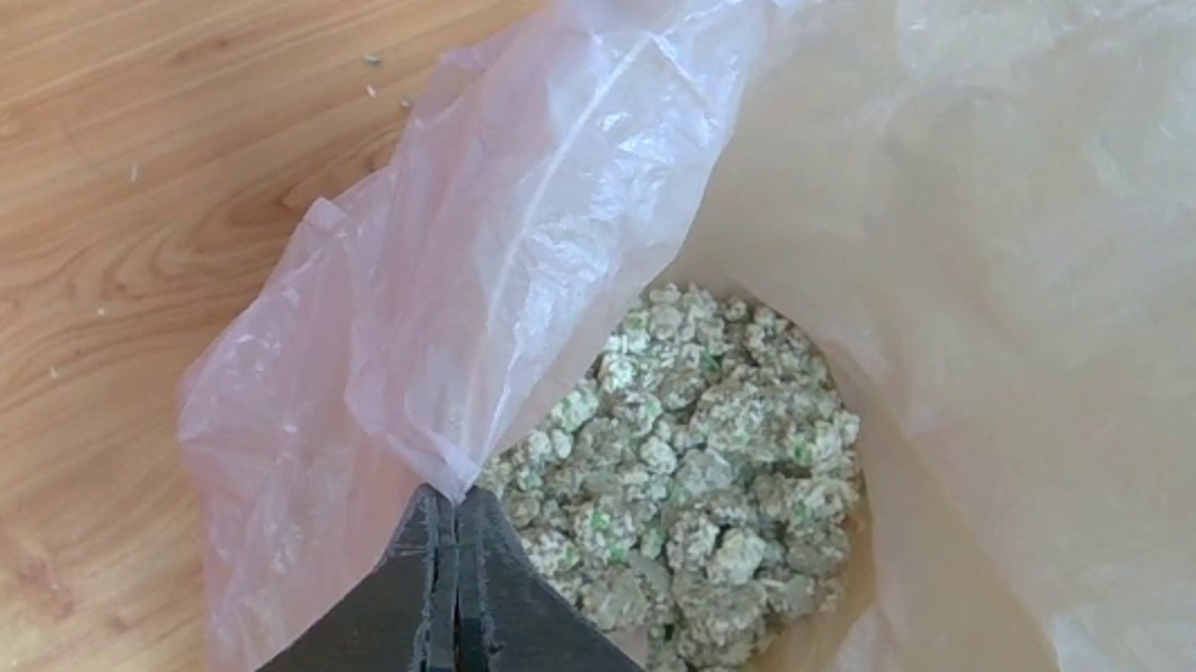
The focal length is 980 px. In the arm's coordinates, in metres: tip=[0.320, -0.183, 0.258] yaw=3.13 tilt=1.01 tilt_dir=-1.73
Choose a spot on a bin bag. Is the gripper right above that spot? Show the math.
Bin bag: at (576, 205)
Spot straight below the gripper: (316, 497)
Error right in the picture ≈ 0.018 m
Error up in the picture ≈ 0.047 m
Picture right, in the arm's axes = (cos(yaw), sin(yaw)) = (cos(3.13), sin(3.13)) = (-1.000, 0.012)
Picture up, in the arm's axes = (-sin(yaw), cos(yaw)) = (-0.012, -1.000)
Move = error right · picture right + error up · picture up = 0.018 · (-1.000, 0.012) + 0.047 · (-0.012, -1.000) = (-0.019, -0.047) m
Goal = tip + move = (0.320, -0.183) + (-0.019, -0.047) = (0.301, -0.230) m
Length of the move = √((-0.019)² + (-0.047)²) = 0.051 m
Lined up (within 0.02 m)? 0.051 ≥ 0.02, so no
